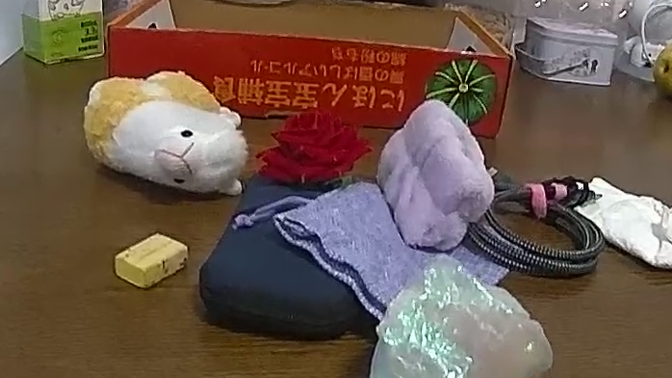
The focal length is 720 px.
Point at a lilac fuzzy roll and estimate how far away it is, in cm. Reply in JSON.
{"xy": [436, 171], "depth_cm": 36.4}
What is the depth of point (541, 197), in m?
0.427
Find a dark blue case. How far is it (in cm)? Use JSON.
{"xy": [271, 284], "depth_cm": 30.2}
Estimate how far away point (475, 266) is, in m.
0.370
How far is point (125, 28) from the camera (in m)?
0.542
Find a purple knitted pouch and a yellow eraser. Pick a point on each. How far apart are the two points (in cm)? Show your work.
Purple knitted pouch: at (350, 239), depth ≈ 32.2 cm
Yellow eraser: at (148, 260), depth ≈ 33.8 cm
Offset across the image ≈ 9.5 cm
Depth offset = 33.8 − 32.2 = 1.6 cm
Total distance = √(offset across the image² + depth offset²) = √(9.5² + 1.6²) = 9.6 cm
